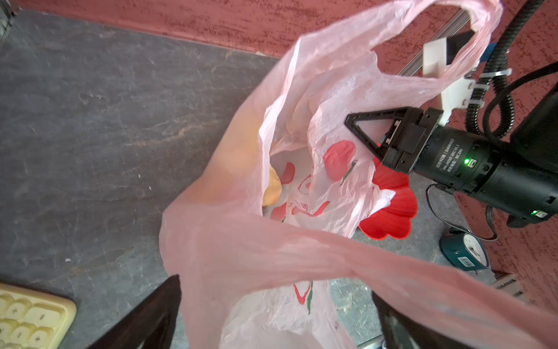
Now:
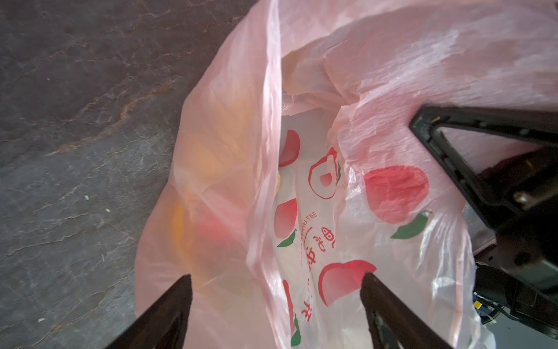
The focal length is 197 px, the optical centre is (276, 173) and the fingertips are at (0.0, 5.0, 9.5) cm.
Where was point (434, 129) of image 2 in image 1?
[354, 122]
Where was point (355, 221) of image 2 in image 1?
[319, 187]
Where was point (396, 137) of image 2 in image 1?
[339, 130]
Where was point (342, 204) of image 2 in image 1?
[313, 180]
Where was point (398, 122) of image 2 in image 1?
[339, 123]
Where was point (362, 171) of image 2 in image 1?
[322, 152]
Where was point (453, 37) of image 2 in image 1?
[354, 79]
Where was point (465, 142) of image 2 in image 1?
[367, 127]
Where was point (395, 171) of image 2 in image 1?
[339, 144]
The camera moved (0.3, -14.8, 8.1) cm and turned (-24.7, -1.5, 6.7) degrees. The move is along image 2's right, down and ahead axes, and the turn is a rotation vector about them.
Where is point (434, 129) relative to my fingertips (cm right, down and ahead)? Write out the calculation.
Same point in image 1: (354, 122)
Lens distortion: small
With the camera's turn undone = (354, 122) rotated by (24.7, 1.5, -6.7) degrees = (368, -2)
Parallax in y = -2 − 129 = -131 px
Pixels from centre = -2 − 173 = -175 px
Depth = (focal length × move down − pixels from centre × move ahead) ÷ parallax = (197 × (-14.8) − (-175) × 8.1) ÷ (-131) = (-2915.6 − (-1417.5)) ÷ (-131) = -1498.1 ÷ (-131) = 11.4 cm
Right of the camera ≈ 9.2 cm
Down from the camera ≈ -2.4 cm
From the fingertips = (right, down, depth) − fingertips = (9.2, -2.4, 11.4) − (0.0, 5.0, 9.5) = (9.2, -7.4, 1.9) cm
Is that point where the fingertips would close? no
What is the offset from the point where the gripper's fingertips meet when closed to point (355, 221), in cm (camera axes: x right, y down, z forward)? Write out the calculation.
Same point in image 1: (319, 187)
Lens distortion: small
With the camera's turn undone = (319, 187) rotated by (24.7, 1.5, -6.7) degrees = (324, 93)
Parallax in y = 93 − 221 = -128 px
Pixels from centre = 93 − 173 = -80 px
Depth = (focal length × move down − pixels from centre × move ahead) ÷ parallax = (197 × (-14.8) − (-80) × 8.1) ÷ (-128) = (-2915.6 − (-648)) ÷ (-128) = -2267.6 ÷ (-128) = 17.7 cm
Right of the camera ≈ 7.1 cm
Down from the camera ≈ 4.1 cm
From the fingertips = (right, down, depth) − fingertips = (7.1, 4.1, 17.7) − (0.0, 5.0, 9.5) = (7.1, -0.9, 8.2) cm
Is that point where the fingertips would close? no
